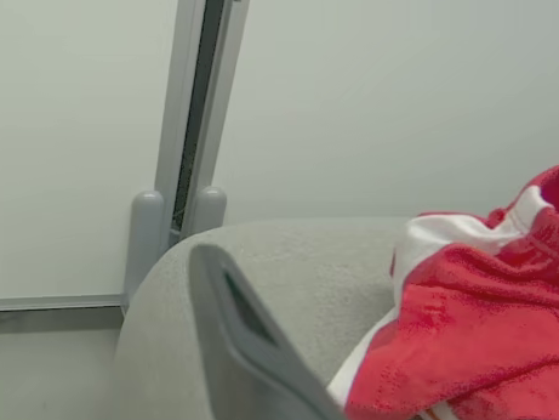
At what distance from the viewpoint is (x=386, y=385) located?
28.1 centimetres

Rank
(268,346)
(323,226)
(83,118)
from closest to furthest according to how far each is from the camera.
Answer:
1. (268,346)
2. (323,226)
3. (83,118)

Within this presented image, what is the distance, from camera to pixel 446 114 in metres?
0.833

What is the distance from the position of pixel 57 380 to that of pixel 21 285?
13.5cm

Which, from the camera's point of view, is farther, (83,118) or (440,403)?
(83,118)

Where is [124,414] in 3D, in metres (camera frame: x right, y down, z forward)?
(-0.116, 0.159, 0.445)

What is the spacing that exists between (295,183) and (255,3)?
24.0 centimetres

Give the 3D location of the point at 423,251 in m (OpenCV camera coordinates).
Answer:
(0.069, 0.022, 0.339)

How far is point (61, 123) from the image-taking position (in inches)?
24.84

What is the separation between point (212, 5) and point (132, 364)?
1.300ft

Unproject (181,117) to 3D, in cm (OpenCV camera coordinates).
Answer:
(-11.1, -10.8, 69.1)

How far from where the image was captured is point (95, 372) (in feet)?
2.502

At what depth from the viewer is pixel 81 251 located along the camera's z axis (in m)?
0.729

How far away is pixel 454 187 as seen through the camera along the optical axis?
2.968ft

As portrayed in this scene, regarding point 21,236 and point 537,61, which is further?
point 537,61

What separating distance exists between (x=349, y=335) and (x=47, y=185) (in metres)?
0.434

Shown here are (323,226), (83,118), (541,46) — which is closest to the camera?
(323,226)

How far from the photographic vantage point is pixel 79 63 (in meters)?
0.608

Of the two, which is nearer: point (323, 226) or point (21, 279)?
point (323, 226)

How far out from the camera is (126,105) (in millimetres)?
654

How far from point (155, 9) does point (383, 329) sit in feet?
1.386

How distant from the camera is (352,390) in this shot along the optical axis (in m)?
0.283

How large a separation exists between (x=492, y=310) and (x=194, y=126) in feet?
1.560
